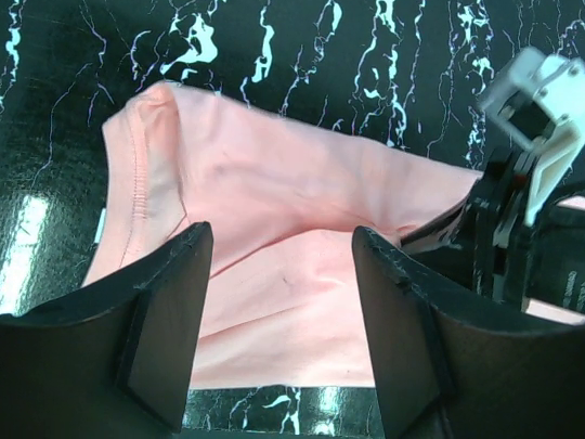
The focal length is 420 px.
Input: Tool tip moves 10 cm along its heading. Still short of the cloth at (282, 186) afterwards?
Output: yes
